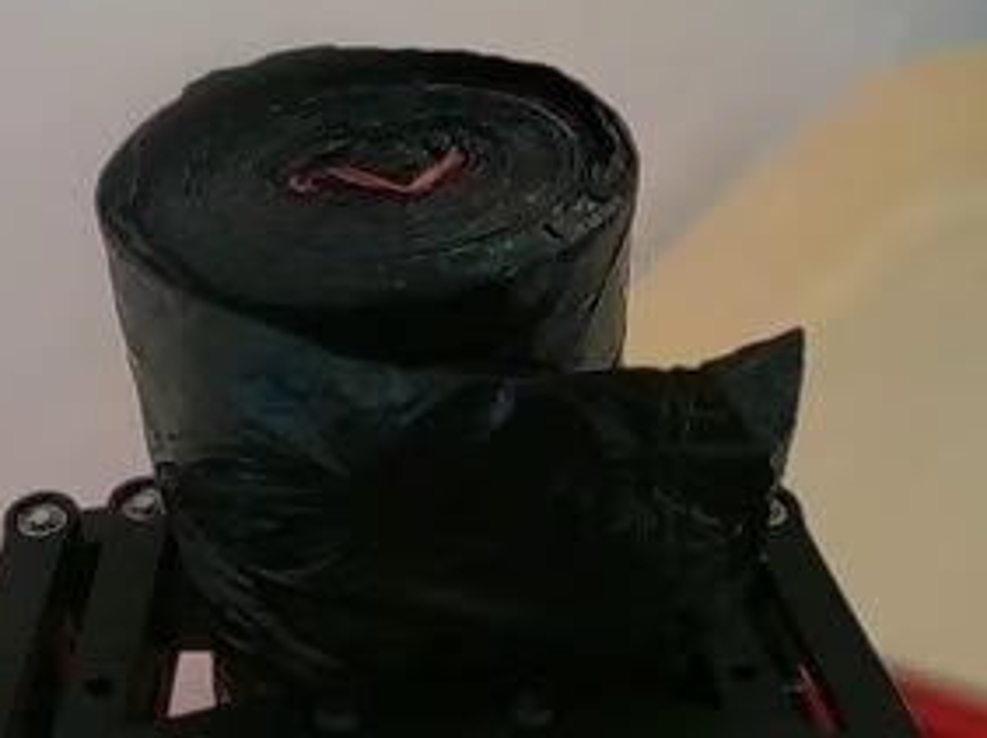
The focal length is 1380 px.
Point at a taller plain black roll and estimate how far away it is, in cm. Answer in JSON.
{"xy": [365, 246], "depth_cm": 11.7}
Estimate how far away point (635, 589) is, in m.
0.120
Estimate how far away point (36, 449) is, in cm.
40.5
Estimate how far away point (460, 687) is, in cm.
12.3
